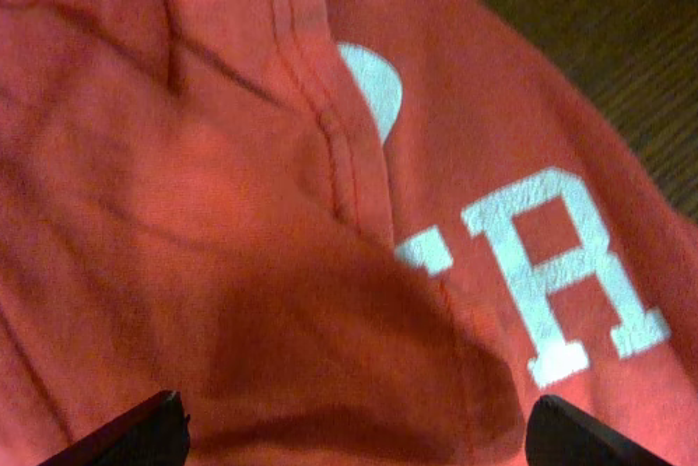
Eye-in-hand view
Question: Is the T-shirt near [291, 209] sitting left or right of the fingertips?
Answer: left

Question: What's the camera's distance to the T-shirt near [291, 209] (inches)?
Answer: around 4.7 inches

Question: In the gripper's camera frame: up or down to point at the T-shirt near [291, 209]?
Answer: up

